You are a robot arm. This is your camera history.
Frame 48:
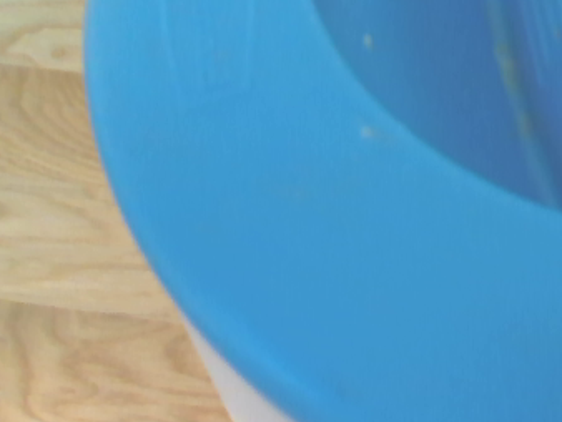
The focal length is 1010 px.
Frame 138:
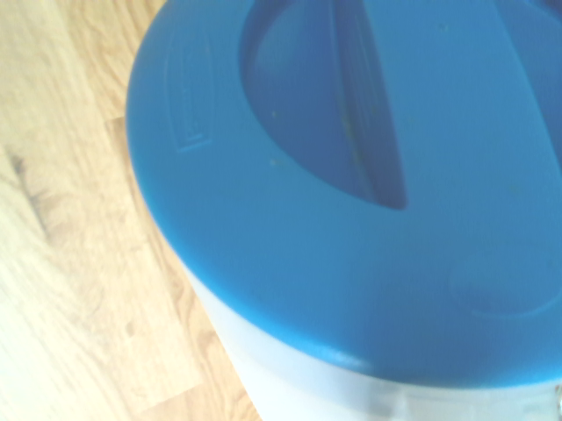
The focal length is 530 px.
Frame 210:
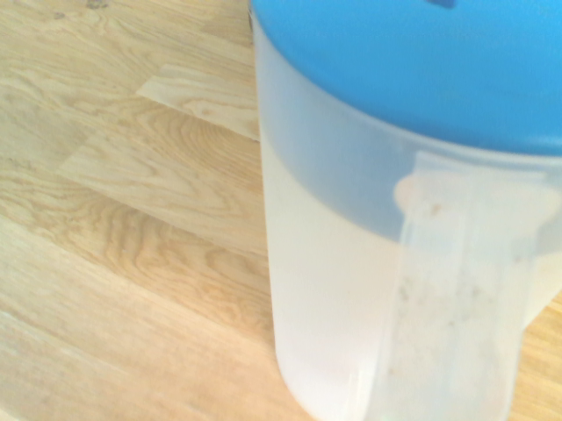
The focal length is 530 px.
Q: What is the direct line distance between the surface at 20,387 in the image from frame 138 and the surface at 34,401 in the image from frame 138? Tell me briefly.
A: Around 2.0 cm.
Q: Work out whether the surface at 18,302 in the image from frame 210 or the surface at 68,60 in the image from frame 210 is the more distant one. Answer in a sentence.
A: The surface at 68,60 in the image from frame 210 is farther.
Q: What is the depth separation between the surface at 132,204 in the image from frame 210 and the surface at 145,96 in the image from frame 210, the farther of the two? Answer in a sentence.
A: Depth difference is 8.3 cm.
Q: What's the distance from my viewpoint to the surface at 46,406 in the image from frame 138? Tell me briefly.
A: Maybe 44.8 cm.
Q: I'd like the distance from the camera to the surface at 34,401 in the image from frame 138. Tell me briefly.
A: Approximately 44.1 cm.
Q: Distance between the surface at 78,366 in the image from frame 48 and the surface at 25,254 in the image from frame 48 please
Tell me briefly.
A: About 5.8 cm, straight-line.
